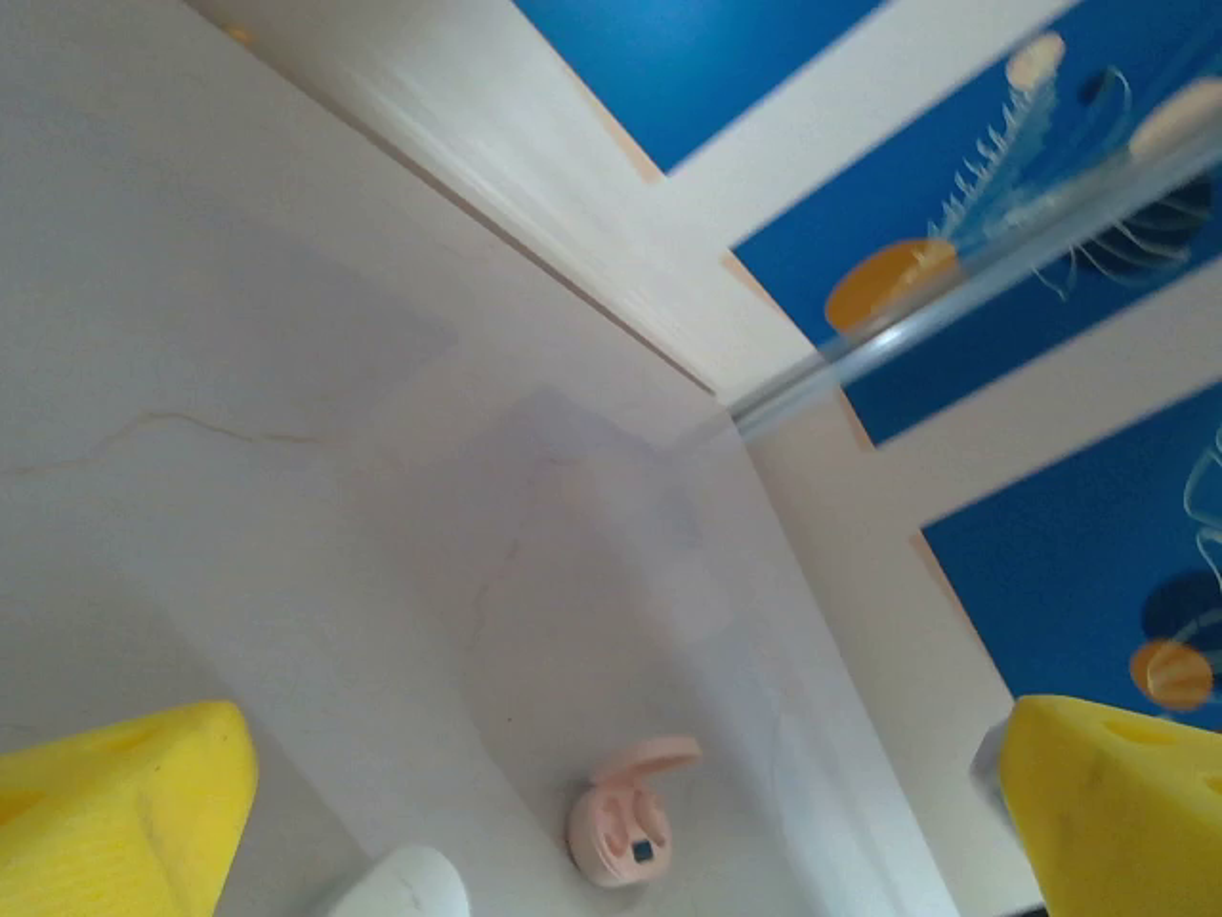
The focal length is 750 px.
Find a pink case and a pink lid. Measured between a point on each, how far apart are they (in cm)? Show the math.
Pink case: at (621, 841), depth ≈ 31.4 cm
Pink lid: at (669, 753), depth ≈ 31.9 cm
Difference in the image plane ≈ 4.1 cm
Depth difference = 31.9 − 31.4 = 0.5 cm
Total distance = √(difference in the image plane² + depth difference²) = √(4.1² + 0.5²) = 4.1 cm
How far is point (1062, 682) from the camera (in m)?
0.728
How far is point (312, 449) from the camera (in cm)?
31.1
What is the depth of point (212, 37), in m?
0.415
